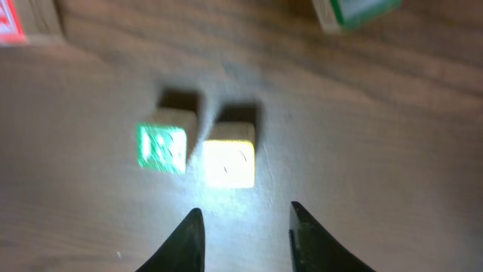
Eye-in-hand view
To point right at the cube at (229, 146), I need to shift 0.6 cm left and 0.5 cm up.
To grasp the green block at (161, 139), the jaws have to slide left.
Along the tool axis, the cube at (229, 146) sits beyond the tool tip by 5.5 cm.
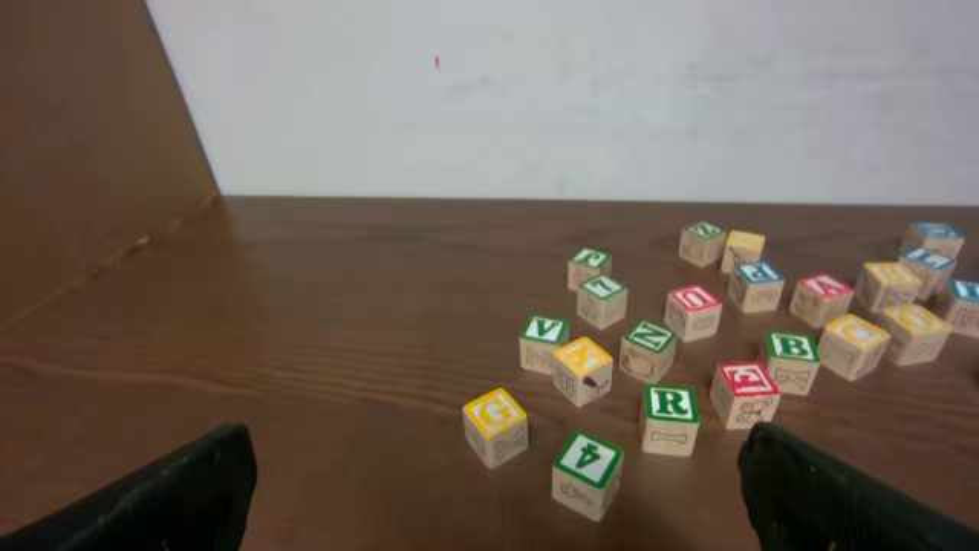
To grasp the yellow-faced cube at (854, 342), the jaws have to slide right.
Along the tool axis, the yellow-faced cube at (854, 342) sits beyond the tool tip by 20.9 cm.
